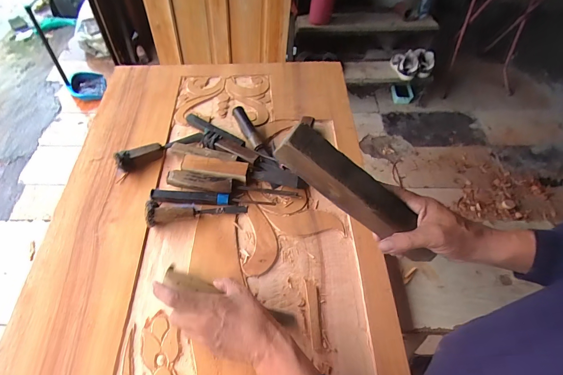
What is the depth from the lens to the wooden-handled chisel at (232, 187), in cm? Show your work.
Edge pixels: (167, 175), (299, 197)
Physical size across the view ≈ 25.0 cm
Apparent size = √((299 - 167)² + (197 - 175)²) = 134 px
Focal length ≈ 290 px
Depth = focal length × physical size / apparent size = 290 × 25.0 / 134 = 54.1 cm
